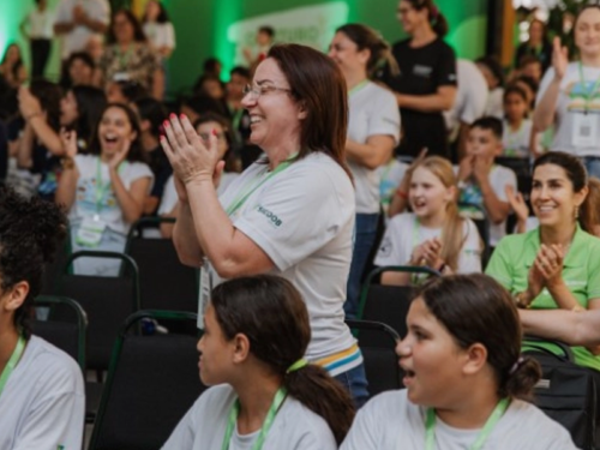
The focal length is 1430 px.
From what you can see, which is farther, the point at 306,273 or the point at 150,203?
the point at 150,203

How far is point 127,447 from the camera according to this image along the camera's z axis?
4.02 metres

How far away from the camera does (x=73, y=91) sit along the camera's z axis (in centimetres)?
854

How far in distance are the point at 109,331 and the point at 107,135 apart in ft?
5.90

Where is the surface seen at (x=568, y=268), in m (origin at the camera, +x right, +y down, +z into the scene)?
(0.94, 0.15, 5.00)

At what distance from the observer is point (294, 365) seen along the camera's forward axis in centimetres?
317

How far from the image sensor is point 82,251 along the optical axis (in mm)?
5786

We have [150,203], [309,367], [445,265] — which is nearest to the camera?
[309,367]

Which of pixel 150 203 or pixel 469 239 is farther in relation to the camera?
pixel 150 203

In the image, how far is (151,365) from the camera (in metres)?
4.09

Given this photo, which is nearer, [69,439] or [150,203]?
[69,439]

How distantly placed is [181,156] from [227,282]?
0.30 m

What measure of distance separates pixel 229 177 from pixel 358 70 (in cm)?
115

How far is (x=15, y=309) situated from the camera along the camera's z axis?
130 inches

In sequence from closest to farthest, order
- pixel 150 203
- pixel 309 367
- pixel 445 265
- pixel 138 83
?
1. pixel 309 367
2. pixel 445 265
3. pixel 150 203
4. pixel 138 83

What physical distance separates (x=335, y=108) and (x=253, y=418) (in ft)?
2.47

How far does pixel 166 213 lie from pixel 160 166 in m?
0.47

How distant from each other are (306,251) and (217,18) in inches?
456

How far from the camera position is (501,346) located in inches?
115

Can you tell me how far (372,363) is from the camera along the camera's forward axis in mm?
4197

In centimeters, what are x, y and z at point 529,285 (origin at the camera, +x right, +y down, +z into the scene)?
(73, 19, 456)

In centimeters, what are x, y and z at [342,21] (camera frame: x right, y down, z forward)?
(41, -199, 1393)

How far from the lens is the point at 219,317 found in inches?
124
